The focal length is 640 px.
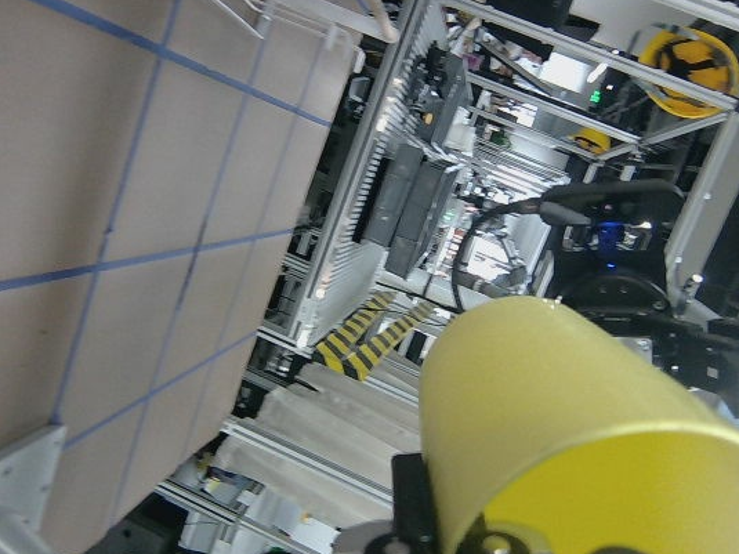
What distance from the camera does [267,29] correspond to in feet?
2.797

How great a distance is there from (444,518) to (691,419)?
0.050 metres

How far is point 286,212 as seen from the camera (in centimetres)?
128.3

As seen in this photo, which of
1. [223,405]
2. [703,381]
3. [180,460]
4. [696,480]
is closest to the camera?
[696,480]

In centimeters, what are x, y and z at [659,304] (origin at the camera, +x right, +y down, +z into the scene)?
(17.5, 1.7, 38.6)

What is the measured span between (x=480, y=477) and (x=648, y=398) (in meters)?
0.034

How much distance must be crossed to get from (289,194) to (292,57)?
1.083 ft

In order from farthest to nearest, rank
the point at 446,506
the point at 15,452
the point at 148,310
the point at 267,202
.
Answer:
the point at 267,202, the point at 148,310, the point at 15,452, the point at 446,506

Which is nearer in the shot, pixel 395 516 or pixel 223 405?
pixel 395 516

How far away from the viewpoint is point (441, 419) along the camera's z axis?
0.146 meters

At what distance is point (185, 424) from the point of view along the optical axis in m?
1.219

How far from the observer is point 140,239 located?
75.9cm

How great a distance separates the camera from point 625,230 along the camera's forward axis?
1.317 ft

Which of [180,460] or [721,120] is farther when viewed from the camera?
[721,120]

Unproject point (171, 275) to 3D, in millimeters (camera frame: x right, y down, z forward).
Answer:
(-273, -2, 890)

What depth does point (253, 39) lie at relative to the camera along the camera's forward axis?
82.6 cm

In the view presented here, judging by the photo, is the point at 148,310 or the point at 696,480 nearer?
the point at 696,480

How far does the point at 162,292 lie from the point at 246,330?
48.6 cm

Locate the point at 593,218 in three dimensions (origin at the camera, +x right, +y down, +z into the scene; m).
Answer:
(0.143, -0.037, 0.408)

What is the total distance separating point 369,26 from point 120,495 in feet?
2.656

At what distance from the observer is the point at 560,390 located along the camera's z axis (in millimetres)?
125

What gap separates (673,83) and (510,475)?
6.097ft

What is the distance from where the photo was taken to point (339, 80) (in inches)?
49.83
